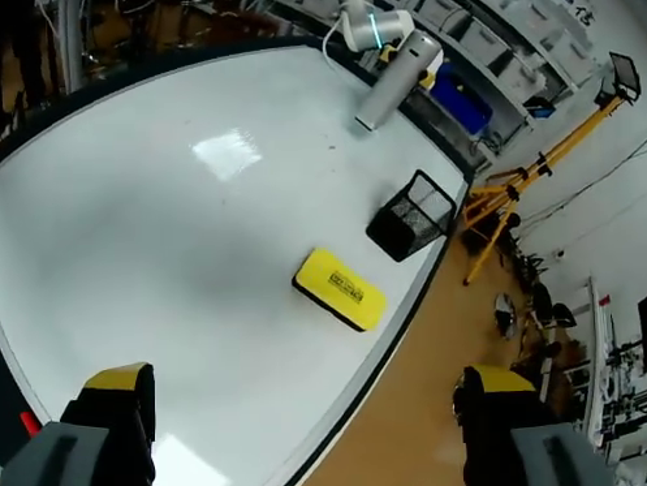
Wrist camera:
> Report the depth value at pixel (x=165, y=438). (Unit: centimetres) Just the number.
17.8
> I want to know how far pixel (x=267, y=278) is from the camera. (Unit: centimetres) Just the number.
30.1
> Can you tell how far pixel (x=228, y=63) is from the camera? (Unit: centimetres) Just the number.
46.2
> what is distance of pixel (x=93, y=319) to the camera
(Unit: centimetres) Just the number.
19.5
